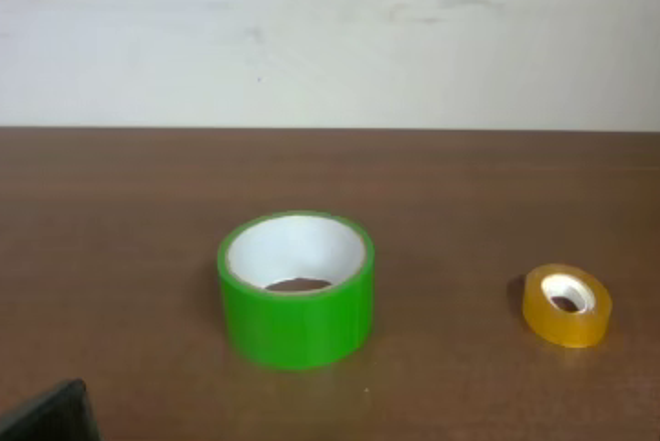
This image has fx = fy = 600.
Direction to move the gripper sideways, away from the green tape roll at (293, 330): right.
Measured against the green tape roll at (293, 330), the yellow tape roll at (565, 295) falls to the right in the image.
